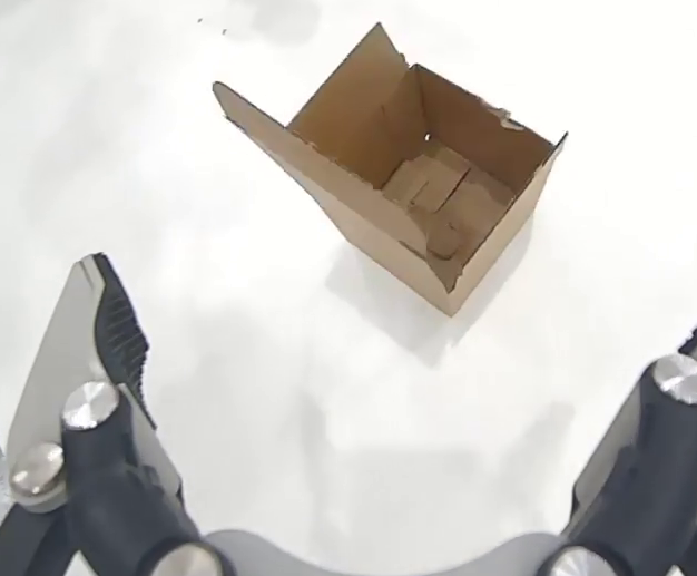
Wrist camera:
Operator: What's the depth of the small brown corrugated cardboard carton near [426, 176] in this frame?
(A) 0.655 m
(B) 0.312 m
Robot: (B) 0.312 m
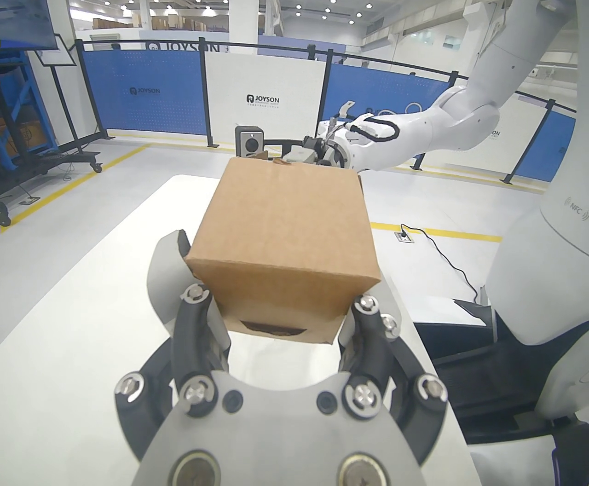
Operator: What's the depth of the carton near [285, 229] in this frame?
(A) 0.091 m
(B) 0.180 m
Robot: (A) 0.091 m
